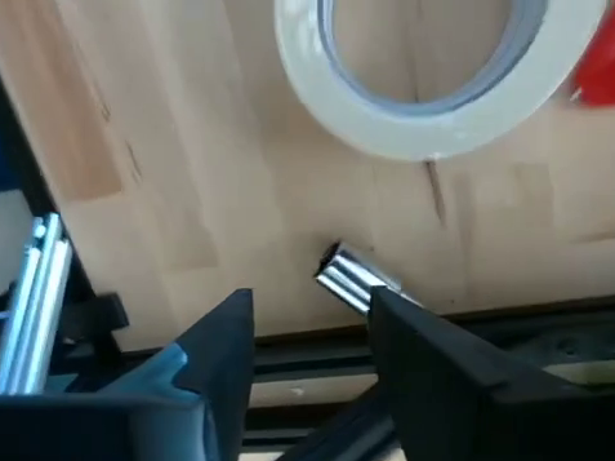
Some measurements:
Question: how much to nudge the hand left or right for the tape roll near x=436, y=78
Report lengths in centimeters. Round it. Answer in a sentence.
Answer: The lateral move that lines the hand up with the tape roll near x=436, y=78 is 6 cm to the right.

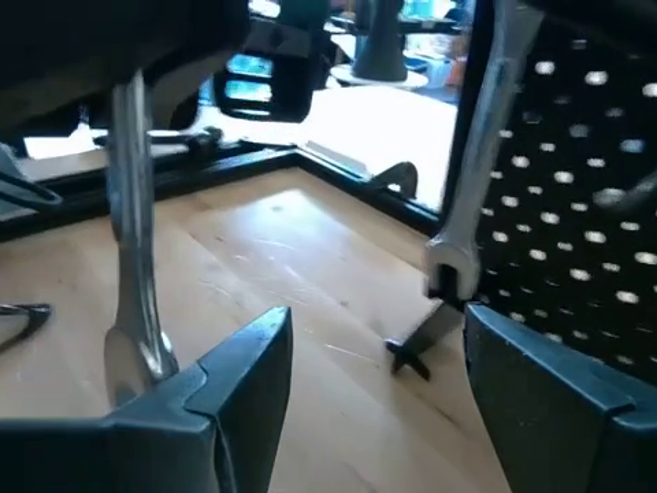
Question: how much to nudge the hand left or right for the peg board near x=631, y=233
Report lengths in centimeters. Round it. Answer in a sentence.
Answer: The lateral move that lines the hand up with the peg board near x=631, y=233 is 14 cm to the right.

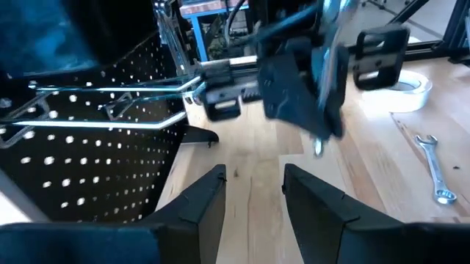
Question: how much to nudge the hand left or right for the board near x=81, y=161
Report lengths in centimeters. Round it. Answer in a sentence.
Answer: The lateral move that lines the hand up with the board near x=81, y=161 is 15 cm to the left.

